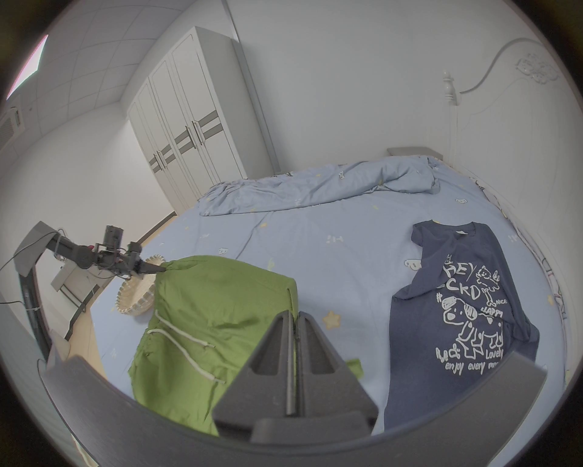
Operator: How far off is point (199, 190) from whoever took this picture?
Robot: Approx. 1.59 m.
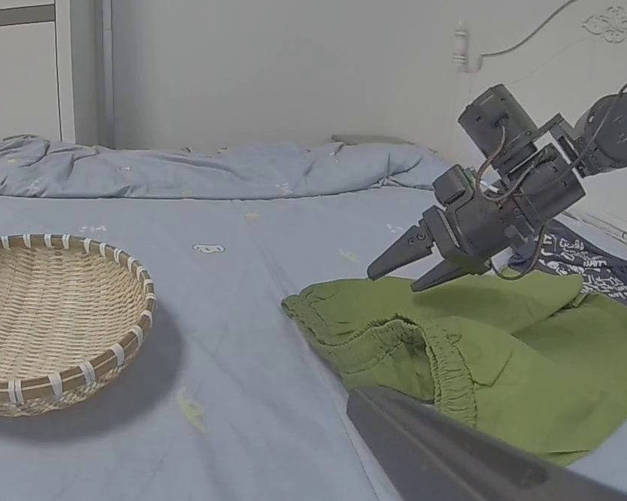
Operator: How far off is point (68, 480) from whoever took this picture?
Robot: Approx. 0.23 m.
